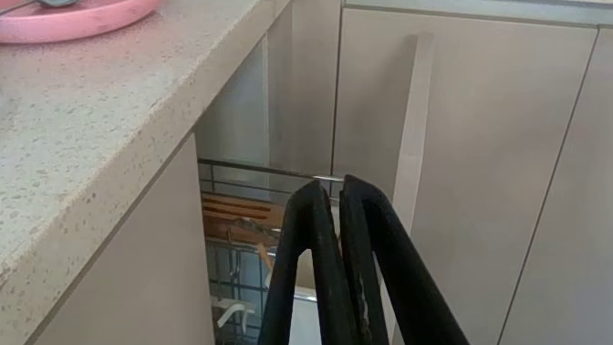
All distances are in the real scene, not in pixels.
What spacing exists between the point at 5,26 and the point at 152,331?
0.251m

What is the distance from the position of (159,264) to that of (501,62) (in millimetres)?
543

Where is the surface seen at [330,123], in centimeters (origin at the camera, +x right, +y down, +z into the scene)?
(3.5, -7.2, 90.3)

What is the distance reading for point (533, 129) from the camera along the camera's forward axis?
2.736ft

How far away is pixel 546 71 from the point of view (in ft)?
2.588

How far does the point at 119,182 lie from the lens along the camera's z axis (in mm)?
321

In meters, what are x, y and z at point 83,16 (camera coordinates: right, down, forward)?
(-0.161, -0.112, 0.434)

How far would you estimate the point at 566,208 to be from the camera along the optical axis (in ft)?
2.912

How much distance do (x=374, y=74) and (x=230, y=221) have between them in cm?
29.2

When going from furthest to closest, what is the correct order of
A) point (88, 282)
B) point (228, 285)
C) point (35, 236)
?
point (228, 285) > point (88, 282) > point (35, 236)

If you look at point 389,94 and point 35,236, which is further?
point 389,94

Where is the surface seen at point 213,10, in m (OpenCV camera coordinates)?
(-0.082, -0.142, 0.537)

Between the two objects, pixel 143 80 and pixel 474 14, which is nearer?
pixel 143 80

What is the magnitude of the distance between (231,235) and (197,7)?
0.999ft

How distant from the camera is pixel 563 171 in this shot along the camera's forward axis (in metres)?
0.856

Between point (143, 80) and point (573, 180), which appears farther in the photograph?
point (573, 180)

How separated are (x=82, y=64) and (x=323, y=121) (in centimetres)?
52.0

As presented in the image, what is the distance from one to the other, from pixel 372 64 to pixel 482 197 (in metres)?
0.266

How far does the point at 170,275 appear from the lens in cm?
48.9

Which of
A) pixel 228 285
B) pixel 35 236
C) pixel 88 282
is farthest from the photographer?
pixel 228 285

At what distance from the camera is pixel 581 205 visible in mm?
880

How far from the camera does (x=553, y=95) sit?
803 mm

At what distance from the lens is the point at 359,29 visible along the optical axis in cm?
81.5
